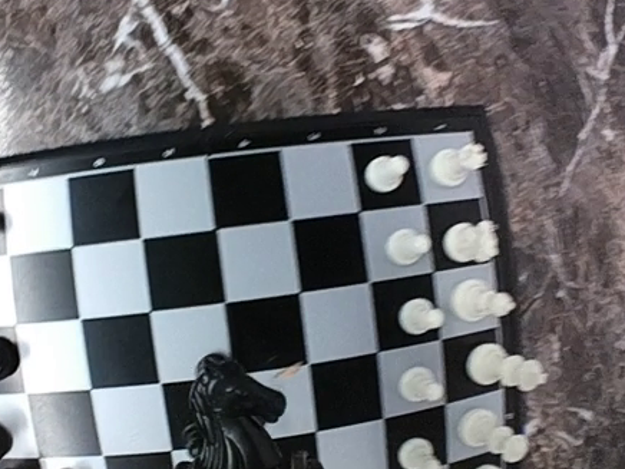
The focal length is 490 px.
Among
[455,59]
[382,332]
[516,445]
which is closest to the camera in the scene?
[516,445]

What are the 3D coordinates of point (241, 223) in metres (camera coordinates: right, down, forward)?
(-0.030, -0.005, 0.209)

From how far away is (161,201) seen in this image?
8.00 inches

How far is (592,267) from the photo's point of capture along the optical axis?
0.262 metres

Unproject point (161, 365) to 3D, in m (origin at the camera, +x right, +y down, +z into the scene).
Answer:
(-0.064, 0.056, 0.197)

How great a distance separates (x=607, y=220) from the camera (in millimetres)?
266

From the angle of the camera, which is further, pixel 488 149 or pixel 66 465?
pixel 488 149

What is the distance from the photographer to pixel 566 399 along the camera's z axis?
0.829 feet

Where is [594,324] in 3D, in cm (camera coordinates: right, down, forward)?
(17.0, 5.3, 25.9)

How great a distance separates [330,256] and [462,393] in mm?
93

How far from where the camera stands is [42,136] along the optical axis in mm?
210

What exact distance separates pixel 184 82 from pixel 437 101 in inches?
5.16

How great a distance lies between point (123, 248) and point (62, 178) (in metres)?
0.043

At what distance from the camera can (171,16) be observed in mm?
227

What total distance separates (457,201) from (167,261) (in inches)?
5.37

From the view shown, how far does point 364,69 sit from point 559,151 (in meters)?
0.125

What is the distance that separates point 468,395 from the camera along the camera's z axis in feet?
0.727

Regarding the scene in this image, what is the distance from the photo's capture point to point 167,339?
19.9cm

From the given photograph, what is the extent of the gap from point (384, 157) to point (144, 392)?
0.148 metres

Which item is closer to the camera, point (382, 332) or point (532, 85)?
point (382, 332)

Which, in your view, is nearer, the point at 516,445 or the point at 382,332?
the point at 516,445

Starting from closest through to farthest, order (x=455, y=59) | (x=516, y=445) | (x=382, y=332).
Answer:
(x=516, y=445) < (x=382, y=332) < (x=455, y=59)

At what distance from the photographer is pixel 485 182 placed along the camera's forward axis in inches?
9.13
